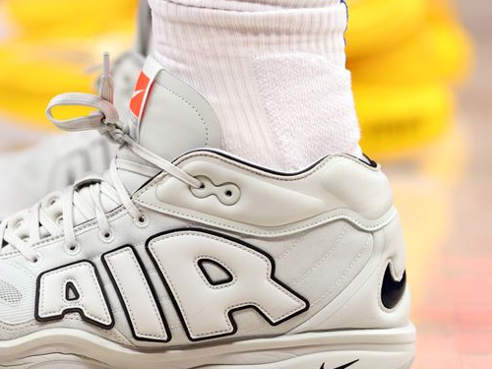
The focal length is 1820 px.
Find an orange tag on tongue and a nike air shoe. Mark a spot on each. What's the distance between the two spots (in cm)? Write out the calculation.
Orange tag on tongue: pixel (140, 94), depth ≈ 93.7 cm
Nike air shoe: pixel (141, 276), depth ≈ 93.5 cm
Offset in the image plane ≈ 9.3 cm
Depth offset = 93.7 − 93.5 = 0.2 cm
Distance = √(offset in the image plane² + depth offset²) = √(9.3² + 0.2²) = 9.3 cm
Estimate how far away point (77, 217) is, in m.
0.95
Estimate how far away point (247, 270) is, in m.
0.93
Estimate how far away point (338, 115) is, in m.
0.93
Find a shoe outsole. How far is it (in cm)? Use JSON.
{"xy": [105, 357], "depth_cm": 95.1}
